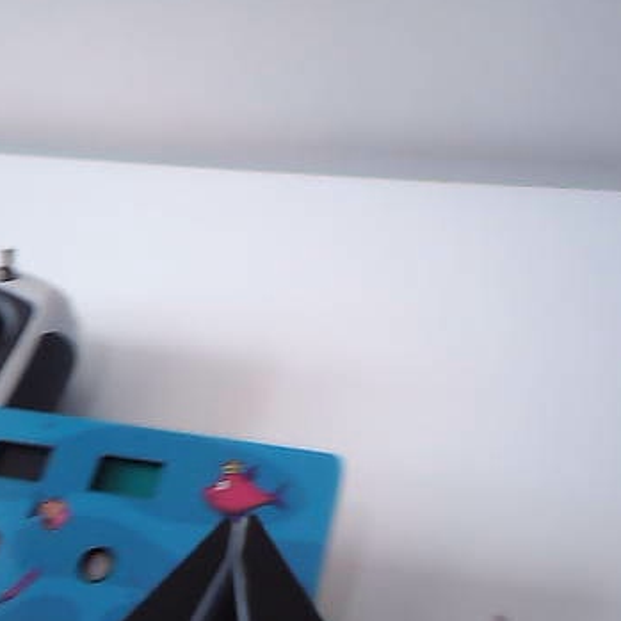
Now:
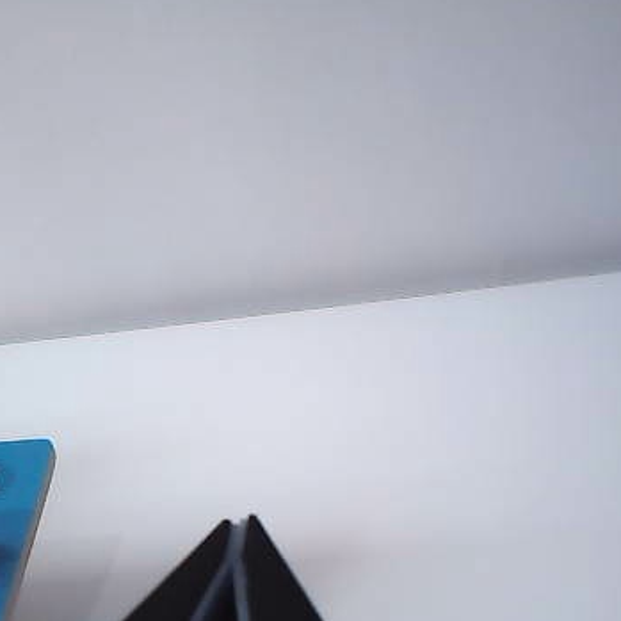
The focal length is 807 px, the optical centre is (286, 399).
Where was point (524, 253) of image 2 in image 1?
out of view
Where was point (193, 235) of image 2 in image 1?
[453, 87]
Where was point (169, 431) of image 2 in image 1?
[415, 367]
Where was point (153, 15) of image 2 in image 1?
out of view
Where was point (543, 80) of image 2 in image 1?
out of view
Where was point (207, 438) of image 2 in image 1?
[457, 390]
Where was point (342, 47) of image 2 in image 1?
out of view
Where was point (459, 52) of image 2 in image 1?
out of view
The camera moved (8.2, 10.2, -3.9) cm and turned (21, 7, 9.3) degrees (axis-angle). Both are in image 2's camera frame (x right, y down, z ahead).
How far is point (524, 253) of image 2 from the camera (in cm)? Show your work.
In image 1: out of view, so can't triangulate
Depth by eye ≈ 53.1 cm
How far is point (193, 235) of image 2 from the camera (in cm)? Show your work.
In image 1: (453, 87)
Lens distortion: small
Without the rotation = (453, 87) rotated by (-21, -7, -9.3) degrees = (319, 385)
Parallax in y = 385 − 235 = 150 px
Pixels from centre = 385 − 399 = -14 px
Depth = (focal length × move down − pixels from centre × move ahead) / parallax = (807 × 10.2 − (-14) × (-3.9)) / 150 = (8231.4 − 54.6) / 150 = 8176.8 / 150 = 54.5 cm
